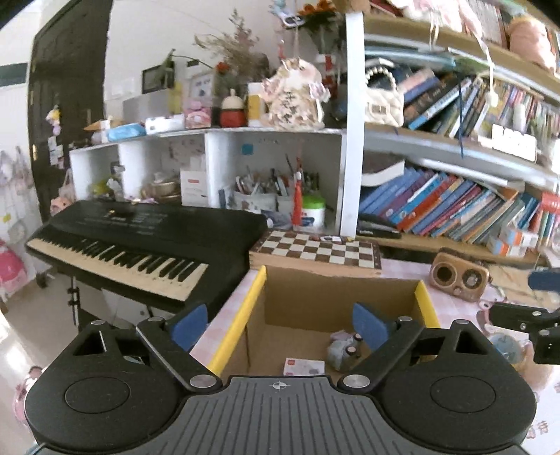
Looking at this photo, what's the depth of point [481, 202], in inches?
Depth: 22.7 in.

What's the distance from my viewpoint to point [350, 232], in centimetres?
Its depth is about 63.8 cm.

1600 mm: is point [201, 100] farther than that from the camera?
no

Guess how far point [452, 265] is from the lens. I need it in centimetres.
45.6 cm or so.

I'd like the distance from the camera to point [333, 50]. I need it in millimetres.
It's about 569 mm away.

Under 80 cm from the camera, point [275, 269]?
yes

